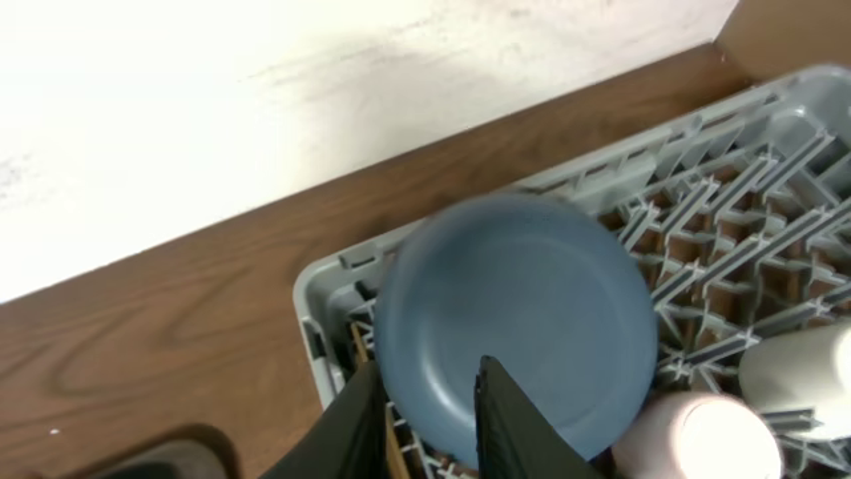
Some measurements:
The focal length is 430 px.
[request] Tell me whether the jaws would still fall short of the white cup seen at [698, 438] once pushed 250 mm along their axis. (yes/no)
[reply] No
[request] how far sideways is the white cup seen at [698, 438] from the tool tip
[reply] Right 15.5 cm
